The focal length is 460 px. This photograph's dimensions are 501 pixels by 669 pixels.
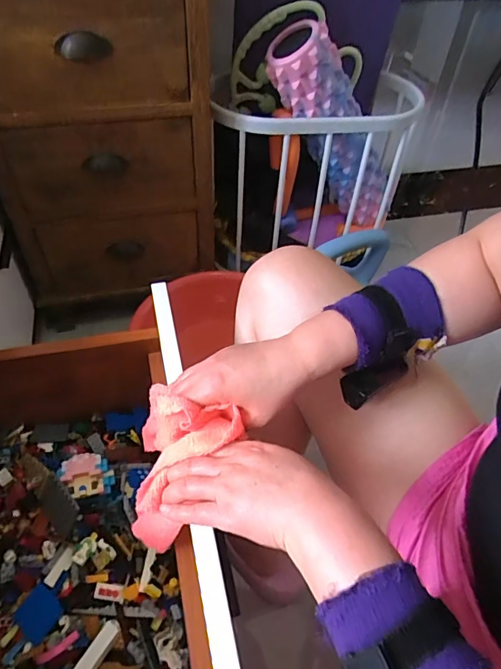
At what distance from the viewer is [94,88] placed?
709 mm

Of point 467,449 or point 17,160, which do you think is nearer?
point 467,449

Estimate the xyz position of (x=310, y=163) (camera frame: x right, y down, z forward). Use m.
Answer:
(0.133, -0.379, 1.011)

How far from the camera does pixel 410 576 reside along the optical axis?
276mm

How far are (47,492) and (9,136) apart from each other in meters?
0.551

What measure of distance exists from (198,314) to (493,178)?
124.0 cm

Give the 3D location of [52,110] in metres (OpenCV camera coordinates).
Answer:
(-0.306, -0.346, 0.703)

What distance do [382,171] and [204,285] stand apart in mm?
455

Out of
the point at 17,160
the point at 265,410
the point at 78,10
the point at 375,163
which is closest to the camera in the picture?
the point at 265,410

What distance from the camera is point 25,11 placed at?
0.612 meters

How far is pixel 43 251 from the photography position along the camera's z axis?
2.984 ft

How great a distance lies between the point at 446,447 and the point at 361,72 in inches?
30.14

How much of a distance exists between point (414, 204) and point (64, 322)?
1120 millimetres

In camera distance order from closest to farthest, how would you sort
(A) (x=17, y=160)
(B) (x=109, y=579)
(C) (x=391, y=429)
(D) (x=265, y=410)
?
(D) (x=265, y=410) < (C) (x=391, y=429) < (B) (x=109, y=579) < (A) (x=17, y=160)

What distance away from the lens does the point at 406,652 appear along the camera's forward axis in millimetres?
254

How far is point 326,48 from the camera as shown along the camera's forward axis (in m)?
0.754

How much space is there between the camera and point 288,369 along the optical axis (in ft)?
1.297

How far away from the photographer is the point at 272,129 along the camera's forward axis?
2.699 ft

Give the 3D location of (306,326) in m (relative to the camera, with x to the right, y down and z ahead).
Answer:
(0.051, -0.007, 0.418)

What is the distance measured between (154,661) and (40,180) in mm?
743

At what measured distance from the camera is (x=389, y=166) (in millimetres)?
973

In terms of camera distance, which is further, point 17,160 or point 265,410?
point 17,160

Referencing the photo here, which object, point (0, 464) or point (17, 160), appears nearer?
point (0, 464)
